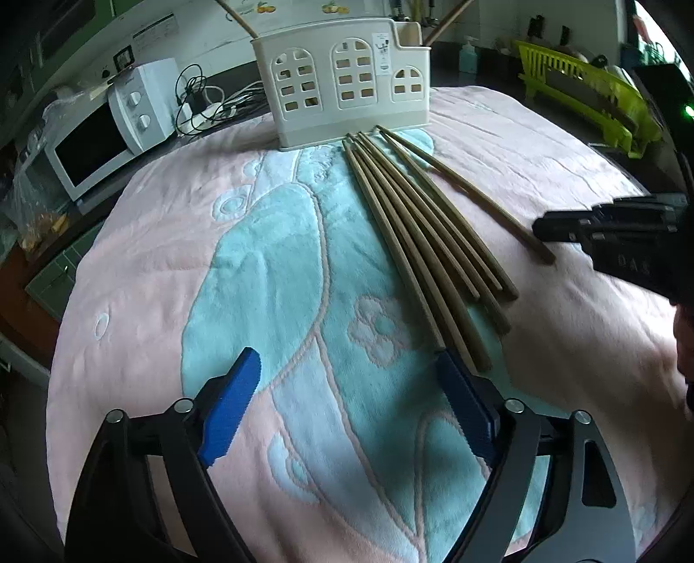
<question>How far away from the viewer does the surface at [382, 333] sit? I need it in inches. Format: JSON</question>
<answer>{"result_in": 5.3}</answer>
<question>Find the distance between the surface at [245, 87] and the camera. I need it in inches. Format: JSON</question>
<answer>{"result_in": 27.5}</answer>
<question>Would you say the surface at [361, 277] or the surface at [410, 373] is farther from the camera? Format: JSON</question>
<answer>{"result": "surface at [361, 277]"}</answer>
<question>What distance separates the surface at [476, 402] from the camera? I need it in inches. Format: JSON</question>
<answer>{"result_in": 2.9}</answer>
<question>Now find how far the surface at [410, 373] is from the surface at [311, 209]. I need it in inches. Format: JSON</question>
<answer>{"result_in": 5.5}</answer>
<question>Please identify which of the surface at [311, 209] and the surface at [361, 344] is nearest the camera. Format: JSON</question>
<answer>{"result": "surface at [361, 344]"}</answer>
